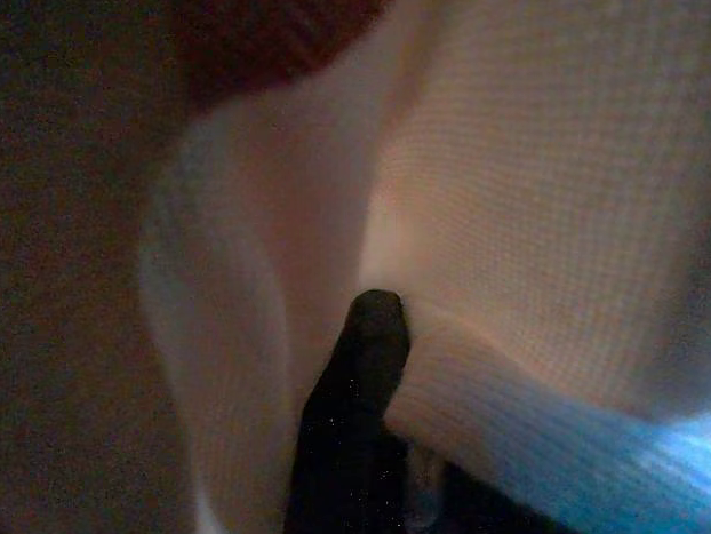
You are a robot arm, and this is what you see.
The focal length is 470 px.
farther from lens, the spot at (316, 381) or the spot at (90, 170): the spot at (316, 381)
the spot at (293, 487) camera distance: 6.0 cm
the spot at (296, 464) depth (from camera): 6.0 cm
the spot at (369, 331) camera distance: 7.0 cm
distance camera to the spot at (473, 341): 6.1 cm
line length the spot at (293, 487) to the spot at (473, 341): 3.1 cm
